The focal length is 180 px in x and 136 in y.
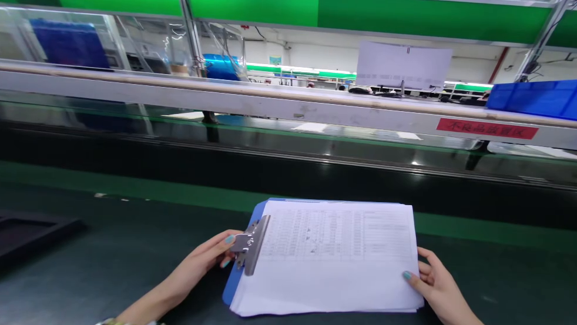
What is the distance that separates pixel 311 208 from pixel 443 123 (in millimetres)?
346

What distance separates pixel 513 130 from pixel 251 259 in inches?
22.23

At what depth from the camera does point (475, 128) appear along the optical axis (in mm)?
238

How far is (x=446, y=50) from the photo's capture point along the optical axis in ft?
2.119

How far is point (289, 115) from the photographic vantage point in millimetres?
356

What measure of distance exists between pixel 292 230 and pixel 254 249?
2.88 inches

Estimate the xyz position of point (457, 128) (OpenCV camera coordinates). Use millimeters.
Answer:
(295, -77, 249)

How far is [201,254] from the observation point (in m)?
0.385

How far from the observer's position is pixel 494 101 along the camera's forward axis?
37.9cm

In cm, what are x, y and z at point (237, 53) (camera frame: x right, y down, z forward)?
(-77.0, -218.7, 290.0)

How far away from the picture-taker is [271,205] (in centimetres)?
44.0

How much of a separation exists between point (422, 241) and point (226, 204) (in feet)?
1.929

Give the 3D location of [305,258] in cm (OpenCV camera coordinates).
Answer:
(3.5, 23.2, 37.7)

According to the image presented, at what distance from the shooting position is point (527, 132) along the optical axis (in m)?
0.207

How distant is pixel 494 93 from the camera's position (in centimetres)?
37.4

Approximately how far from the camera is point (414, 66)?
2.278 ft
